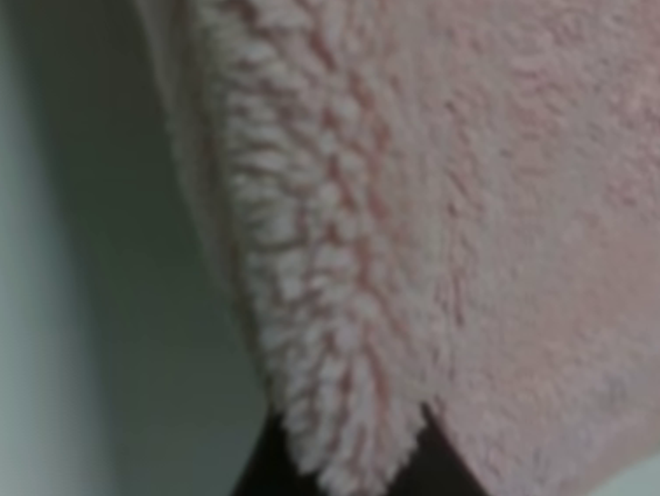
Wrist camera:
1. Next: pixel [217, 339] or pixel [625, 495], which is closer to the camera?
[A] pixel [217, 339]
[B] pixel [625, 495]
B
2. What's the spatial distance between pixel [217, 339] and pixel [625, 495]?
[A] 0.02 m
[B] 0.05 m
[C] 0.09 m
C
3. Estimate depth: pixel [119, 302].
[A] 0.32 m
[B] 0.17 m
B
